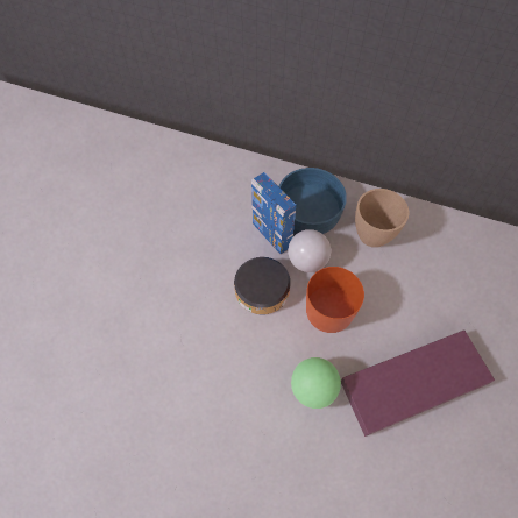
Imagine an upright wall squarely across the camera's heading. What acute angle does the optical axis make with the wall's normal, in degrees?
62

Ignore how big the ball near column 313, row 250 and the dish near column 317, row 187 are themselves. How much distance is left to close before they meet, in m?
0.010

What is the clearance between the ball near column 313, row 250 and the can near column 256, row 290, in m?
0.014

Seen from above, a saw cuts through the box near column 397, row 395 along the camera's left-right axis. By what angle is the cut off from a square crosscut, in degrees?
70

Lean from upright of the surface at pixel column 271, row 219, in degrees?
0

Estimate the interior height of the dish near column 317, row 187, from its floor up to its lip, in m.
0.040

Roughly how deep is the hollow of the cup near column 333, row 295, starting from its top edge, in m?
0.060

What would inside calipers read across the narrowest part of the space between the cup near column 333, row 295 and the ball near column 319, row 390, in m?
0.049

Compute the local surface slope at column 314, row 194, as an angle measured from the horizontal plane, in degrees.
0

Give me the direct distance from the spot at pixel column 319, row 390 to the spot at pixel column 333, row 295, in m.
0.171

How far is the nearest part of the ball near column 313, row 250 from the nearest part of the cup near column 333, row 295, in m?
0.018

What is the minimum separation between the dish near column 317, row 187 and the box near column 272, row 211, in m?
0.014

